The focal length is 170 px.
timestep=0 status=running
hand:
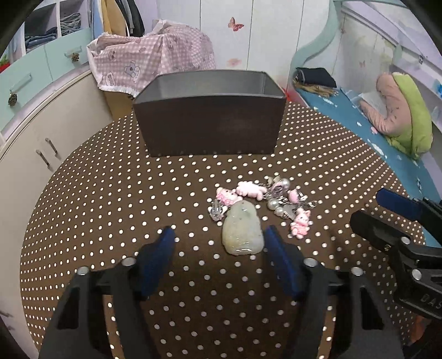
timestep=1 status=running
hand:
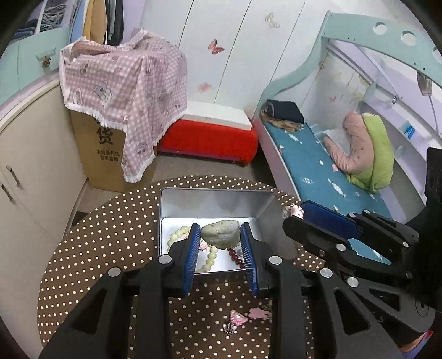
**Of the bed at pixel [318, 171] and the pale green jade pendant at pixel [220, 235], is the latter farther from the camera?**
No.

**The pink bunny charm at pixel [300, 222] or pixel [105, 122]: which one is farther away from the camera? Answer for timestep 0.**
pixel [105, 122]

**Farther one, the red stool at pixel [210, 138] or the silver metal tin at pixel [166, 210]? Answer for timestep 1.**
red stool

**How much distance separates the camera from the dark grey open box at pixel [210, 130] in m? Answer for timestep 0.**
0.157

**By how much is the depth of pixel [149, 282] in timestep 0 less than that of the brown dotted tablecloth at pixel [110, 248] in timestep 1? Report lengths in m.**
0.108

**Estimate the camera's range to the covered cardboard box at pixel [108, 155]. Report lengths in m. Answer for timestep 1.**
0.783

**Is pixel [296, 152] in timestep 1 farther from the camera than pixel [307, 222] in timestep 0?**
Yes.

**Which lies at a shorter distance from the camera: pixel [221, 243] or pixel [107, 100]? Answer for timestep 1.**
pixel [221, 243]

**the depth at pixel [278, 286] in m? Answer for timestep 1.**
0.062

